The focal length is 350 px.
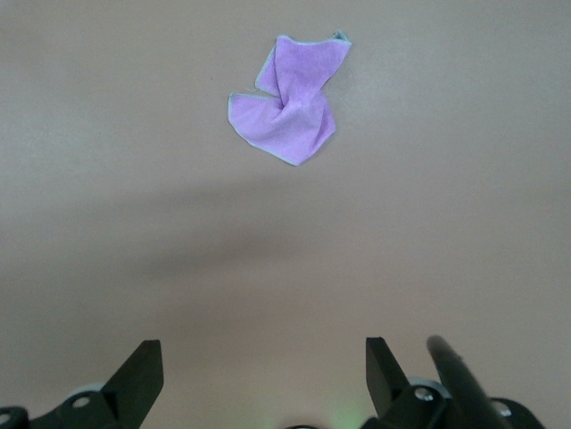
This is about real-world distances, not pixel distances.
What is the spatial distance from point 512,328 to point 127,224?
72.3cm

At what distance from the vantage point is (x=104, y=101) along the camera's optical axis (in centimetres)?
55.3

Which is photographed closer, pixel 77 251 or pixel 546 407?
pixel 77 251

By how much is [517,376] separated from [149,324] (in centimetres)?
70.8

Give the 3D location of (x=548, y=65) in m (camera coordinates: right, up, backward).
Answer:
(0.404, 0.232, -0.530)

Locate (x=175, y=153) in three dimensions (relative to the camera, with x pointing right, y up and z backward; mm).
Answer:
(-186, 104, -571)

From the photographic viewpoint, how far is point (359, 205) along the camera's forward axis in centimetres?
58.6

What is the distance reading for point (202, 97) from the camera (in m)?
0.55

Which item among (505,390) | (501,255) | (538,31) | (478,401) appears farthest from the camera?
(505,390)

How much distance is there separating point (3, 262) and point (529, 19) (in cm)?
95.9

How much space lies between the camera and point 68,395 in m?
0.68

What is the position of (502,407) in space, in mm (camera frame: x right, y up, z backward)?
(59, -53, -95)

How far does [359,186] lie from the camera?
0.58 meters

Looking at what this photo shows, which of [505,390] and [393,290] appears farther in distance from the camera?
[505,390]

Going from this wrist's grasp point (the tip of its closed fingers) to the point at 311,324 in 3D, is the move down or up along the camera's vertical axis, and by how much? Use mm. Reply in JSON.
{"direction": "down", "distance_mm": 141}

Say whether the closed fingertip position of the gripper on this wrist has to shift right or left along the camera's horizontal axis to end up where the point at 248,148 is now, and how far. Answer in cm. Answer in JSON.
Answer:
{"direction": "left", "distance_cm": 5.4}

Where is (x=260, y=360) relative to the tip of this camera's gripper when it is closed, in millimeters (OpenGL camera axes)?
(-40, -216, -492)

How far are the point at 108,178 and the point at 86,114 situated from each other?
10.7cm

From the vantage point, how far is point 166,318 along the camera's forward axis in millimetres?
638

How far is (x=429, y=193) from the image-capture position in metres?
0.58

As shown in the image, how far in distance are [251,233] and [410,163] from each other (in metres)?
0.29

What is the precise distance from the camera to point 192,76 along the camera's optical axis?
0.54 m

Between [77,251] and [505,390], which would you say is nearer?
[77,251]

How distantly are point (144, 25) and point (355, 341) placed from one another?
643 millimetres

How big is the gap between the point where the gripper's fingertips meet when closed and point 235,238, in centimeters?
44.6

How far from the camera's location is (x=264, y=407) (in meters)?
0.68

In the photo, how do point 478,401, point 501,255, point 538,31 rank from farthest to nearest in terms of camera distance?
1. point 501,255
2. point 538,31
3. point 478,401
